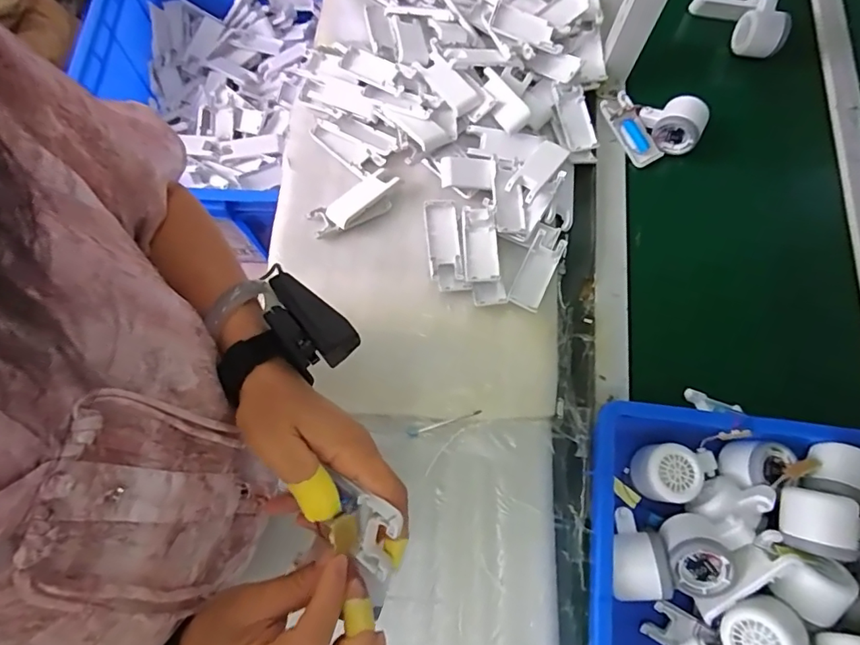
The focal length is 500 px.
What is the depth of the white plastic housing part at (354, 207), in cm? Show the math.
Edge pixels: (312, 219), (398, 176)
True size ~ 12.0 cm
Size in pixels = sqrt((398 - 312)**2 + (219 - 176)**2) = 96 px
Distance = focal length * true size / size in pixels = 500 * 12.0 / 96 = 62.5 cm
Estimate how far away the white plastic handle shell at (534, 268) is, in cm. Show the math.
Edge pixels: (557, 228), (520, 307)
True size ~ 10.6 cm
Size in pixels = sqrt((557 - 520)**2 + (307 - 228)**2) = 87 px
Distance = focal length * true size / size in pixels = 500 * 10.6 / 87 = 60.9 cm
